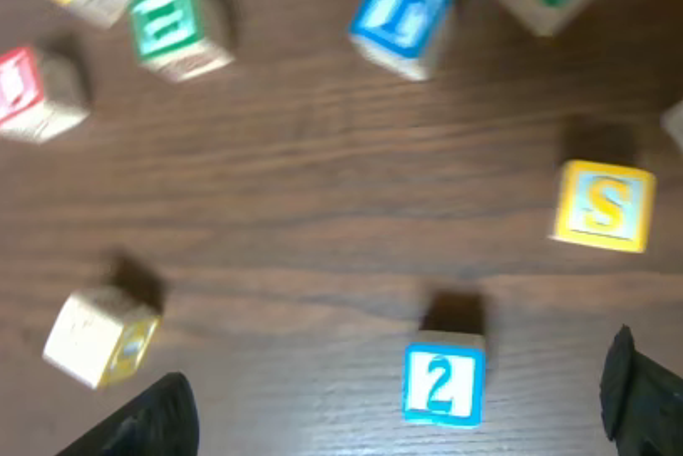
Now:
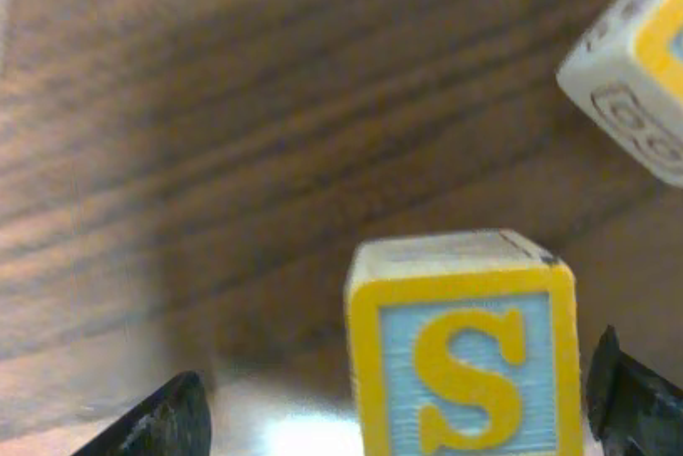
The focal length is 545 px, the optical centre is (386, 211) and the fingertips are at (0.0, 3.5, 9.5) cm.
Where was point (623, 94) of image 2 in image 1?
out of view
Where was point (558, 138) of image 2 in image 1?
[658, 145]
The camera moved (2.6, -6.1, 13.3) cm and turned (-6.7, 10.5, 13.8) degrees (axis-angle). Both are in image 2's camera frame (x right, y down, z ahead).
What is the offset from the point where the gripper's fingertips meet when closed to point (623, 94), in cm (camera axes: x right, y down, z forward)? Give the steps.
Match in image 1: out of view, so can't triangulate
Depth ≈ 7.8 cm
Right of the camera = (x - centre x) * depth / focal length = (623 - 386) * 7.8 / 545 = 3.4 cm
Down from the camera = (y - centre y) * depth / focal length = (94 - 211) * 7.8 / 545 = -1.7 cm
Offset = (right, down, depth) - fingertips = (3.4, -1.7, 7.8) - (0.0, 3.5, 9.5) = (3.4, -5.2, -1.7) cm
Between the fingers? no
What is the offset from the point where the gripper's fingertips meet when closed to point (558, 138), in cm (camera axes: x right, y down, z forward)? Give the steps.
Match in image 1: (658, 145)
Lens distortion: small
Without the rotation = (658, 145) rotated by (6.7, -10.5, -13.8) degrees = (519, 37)
Parallax in y = 37 - 138 = -101 px
Pixels from centre = 37 - 211 = -174 px
Depth = (focal length * move down - pixels from centre * move ahead) / parallax = (545 * (-6.1) - (-174) * 13.3) / (-101) = (-3324.5 - (-2314.2)) / (-101) = -1010.3 / (-101) = 10.0 cm
Right of the camera = (x - centre x) * depth / focal length = (558 - 386) * 10.0 / 545 = 3.2 cm
Down from the camera = (y - centre y) * depth / focal length = (138 - 211) * 10.0 / 545 = -1.3 cm
Offset = (right, down, depth) - fingertips = (3.2, -1.3, 10.0) - (0.0, 3.5, 9.5) = (3.2, -4.8, 0.5) cm
Between the fingers? no
